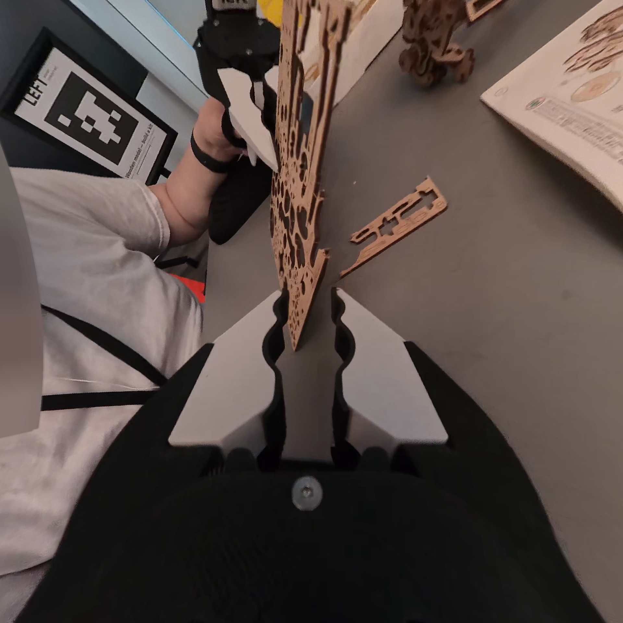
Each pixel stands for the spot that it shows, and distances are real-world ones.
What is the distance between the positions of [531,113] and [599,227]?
7.5cm

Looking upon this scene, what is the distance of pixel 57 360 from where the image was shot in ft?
0.802

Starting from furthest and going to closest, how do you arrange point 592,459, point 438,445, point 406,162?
point 406,162
point 592,459
point 438,445

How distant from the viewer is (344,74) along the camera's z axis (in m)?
0.276

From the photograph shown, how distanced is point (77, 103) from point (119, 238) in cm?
59.6

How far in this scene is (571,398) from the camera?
0.099 m

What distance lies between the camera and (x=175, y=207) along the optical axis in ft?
1.417

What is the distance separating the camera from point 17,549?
0.613 feet

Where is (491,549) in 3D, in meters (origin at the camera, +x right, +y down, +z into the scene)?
(0.030, 0.039, 0.043)

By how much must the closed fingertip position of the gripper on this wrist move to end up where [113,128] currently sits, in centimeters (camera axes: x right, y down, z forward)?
(-52.9, -47.9, 54.9)

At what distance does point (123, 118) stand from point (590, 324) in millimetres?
1025

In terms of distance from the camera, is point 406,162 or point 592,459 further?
point 406,162

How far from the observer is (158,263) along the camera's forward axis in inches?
85.74

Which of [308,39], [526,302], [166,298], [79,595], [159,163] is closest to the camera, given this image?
[79,595]

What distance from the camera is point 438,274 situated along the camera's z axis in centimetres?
15.0

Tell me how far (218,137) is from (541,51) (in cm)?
28.7

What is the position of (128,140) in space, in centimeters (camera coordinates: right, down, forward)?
(-50.9, -47.6, 72.6)

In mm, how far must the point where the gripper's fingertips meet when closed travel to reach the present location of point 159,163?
888

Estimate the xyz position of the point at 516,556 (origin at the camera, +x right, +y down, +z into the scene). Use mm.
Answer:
(33, 40, 42)

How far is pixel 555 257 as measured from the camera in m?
0.117

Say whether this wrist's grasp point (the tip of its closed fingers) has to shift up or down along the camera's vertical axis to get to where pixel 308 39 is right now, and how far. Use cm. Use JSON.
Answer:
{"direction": "up", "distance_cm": 38.4}

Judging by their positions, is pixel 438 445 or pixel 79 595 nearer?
pixel 79 595

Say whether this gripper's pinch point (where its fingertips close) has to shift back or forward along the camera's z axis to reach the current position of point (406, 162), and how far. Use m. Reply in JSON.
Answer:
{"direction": "forward", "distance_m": 0.043}

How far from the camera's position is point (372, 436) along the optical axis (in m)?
0.066

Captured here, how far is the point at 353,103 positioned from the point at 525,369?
29.6cm

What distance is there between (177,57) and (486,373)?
9.738 ft

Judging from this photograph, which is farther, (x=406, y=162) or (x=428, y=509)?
(x=406, y=162)
